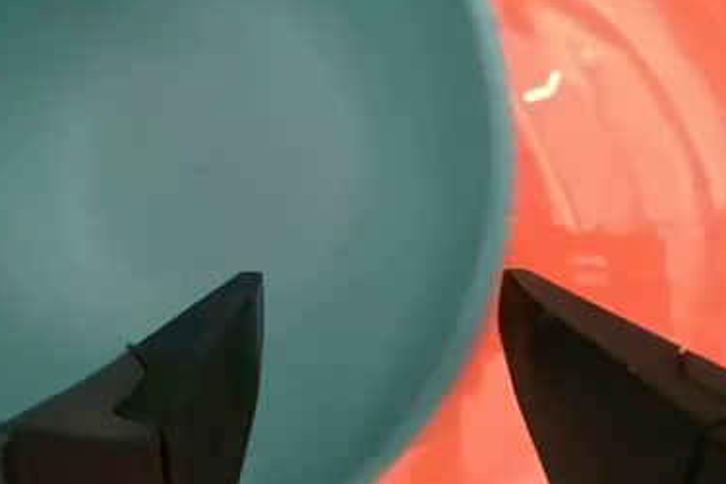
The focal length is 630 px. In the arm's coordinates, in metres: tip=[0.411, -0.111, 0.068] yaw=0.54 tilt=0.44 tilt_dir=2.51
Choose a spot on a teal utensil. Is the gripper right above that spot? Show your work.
Teal utensil: at (105, 70)
Going straight down, the gripper lands at: (395, 275)
Gap right in the image ≈ -0.081 m
Gap up in the image ≈ 0.056 m
Image right, in the arm's axes = (cos(yaw), sin(yaw)) = (cos(0.54), sin(0.54)) = (0.858, 0.514)
Image up, in the arm's axes = (-sin(yaw), cos(yaw)) = (-0.514, 0.858)
Move = gap right × image right + gap up × image up = -0.081 × (0.858, 0.514) + 0.056 × (-0.514, 0.858) = (-0.098, 0.006) m
New position = tip + move = (0.411, -0.111) + (-0.098, 0.006) = (0.313, -0.105) m
Distance to move = √((-0.098)² + 0.006²) = 0.098 m
Lined up (within 0.02 m)? 0.098 ≥ 0.02, so no
